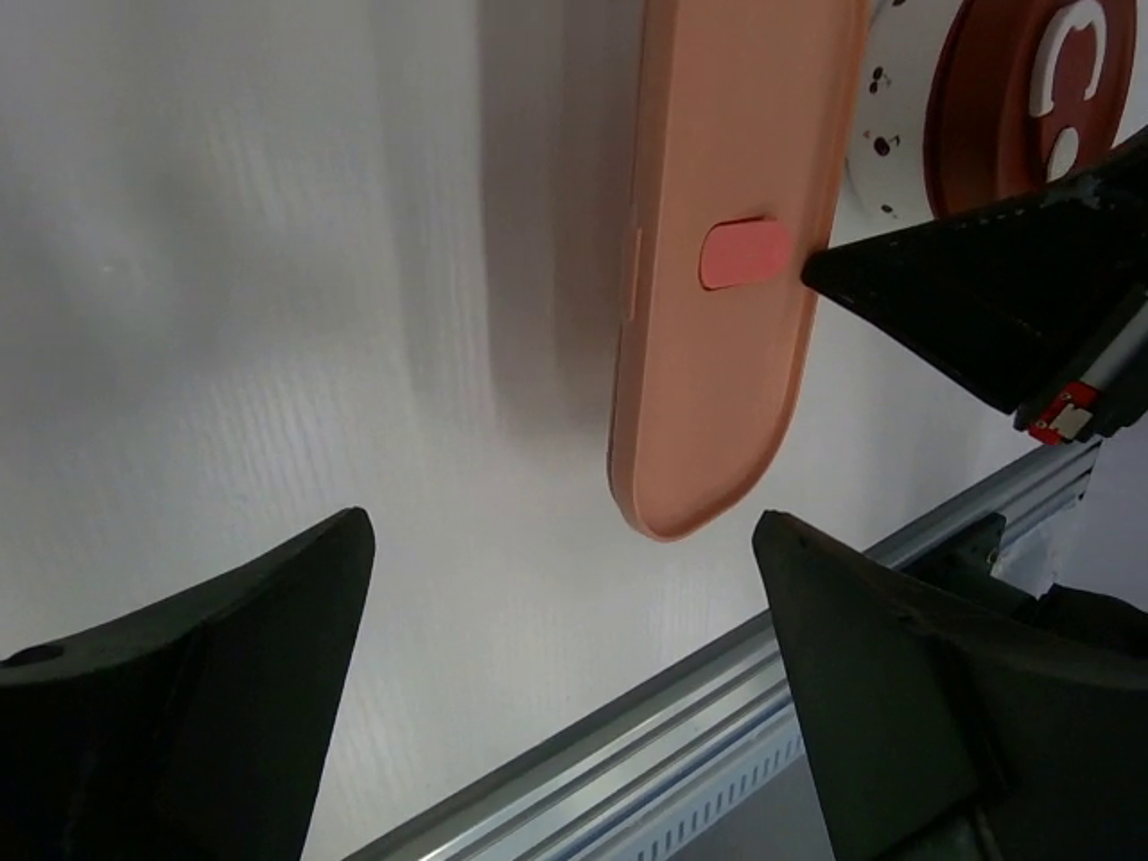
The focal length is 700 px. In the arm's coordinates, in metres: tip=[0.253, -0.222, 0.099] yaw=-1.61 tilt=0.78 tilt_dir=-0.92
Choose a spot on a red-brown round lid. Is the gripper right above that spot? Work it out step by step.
Red-brown round lid: pixel (1030, 88)
Spot straight below the gripper: (391, 405)
Error right in the picture ≈ 0.236 m
Error up in the picture ≈ 0.097 m
Picture right, in the arm's axes = (cos(yaw), sin(yaw)) = (cos(-1.61), sin(-1.61)) = (-0.039, -0.999)
Picture up, in the arm's axes = (-sin(yaw), cos(yaw)) = (0.999, -0.039)
Move = error right × picture right + error up × picture up = 0.236 × (-0.039, -0.999) + 0.097 × (0.999, -0.039) = (0.088, -0.240) m
New position = tip + move = (0.253, -0.222) + (0.088, -0.240) = (0.341, -0.462) m
Length of the move = √(0.088² + (-0.240)²) = 0.256 m
Lined up (within 0.02 m)? 0.256 ≥ 0.02, so no
